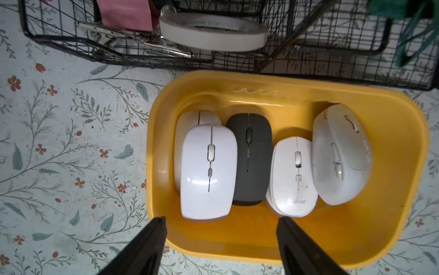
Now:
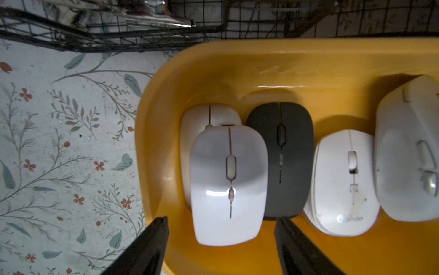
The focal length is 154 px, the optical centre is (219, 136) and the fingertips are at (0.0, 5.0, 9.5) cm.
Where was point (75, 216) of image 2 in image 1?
[73, 198]
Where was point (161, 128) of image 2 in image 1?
[164, 122]
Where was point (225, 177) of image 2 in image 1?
[206, 159]
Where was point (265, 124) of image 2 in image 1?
[238, 128]
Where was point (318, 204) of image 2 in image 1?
[275, 190]
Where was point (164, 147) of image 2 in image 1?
[164, 140]
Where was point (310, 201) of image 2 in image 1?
[269, 188]
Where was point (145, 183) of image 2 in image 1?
[151, 166]
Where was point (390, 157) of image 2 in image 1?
[320, 156]
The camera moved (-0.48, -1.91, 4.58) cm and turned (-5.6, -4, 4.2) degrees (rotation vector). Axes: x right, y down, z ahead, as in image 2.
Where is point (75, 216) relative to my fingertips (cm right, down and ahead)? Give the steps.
In image 1: (73, 198)
Lens distortion: small
Corrected for the turn = (73, 198) rotated by (5.6, 4, -4.2) degrees = (101, 187)
Shift in y = 187 - 216 = -29 px
Pixels from centre = 187 - 136 = 51 px
Depth = (focal length * move down - pixels from centre * move ahead) / shift = (154 * (-1.91) - 51 * 4.58) / (-29) = (-294.14 - 233.58) / (-29) = -527.72 / (-29) = 18.2 cm
Right of the camera ≈ -17.1 cm
Down from the camera ≈ 8.9 cm
From the fingertips = (right, down, depth) - fingertips = (-17.1, 8.9, 18.2) - (0.0, 5.0, 9.5) = (-17.1, 3.9, 8.7) cm
Would closing now pinch that exact spot? no
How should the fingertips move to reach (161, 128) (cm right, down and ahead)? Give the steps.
In image 1: (164, 122)
Lens distortion: small
Corrected for the turn = (164, 122) rotated by (5.6, 4, -4.2) degrees = (174, 111)
Shift in y = 111 - 128 = -17 px
Pixels from centre = 111 - 136 = -25 px
Depth = (focal length * move down - pixels from centre * move ahead) / shift = (154 * (-1.91) - (-25) * 4.58) / (-17) = (-294.14 - (-114.5)) / (-17) = -179.64 / (-17) = 10.6 cm
Right of the camera = (x - centre x) * depth / focal length = (161 - 219) * 10.6 / 154 = -4.0 cm
Down from the camera = (y - centre y) * depth / focal length = (128 - 136) * 10.6 / 154 = -0.6 cm
From the fingertips = (right, down, depth) - fingertips = (-4.0, -0.6, 10.6) - (0.0, 5.0, 9.5) = (-4.0, -5.6, 1.1) cm
Would closing now pinch that exact spot? no
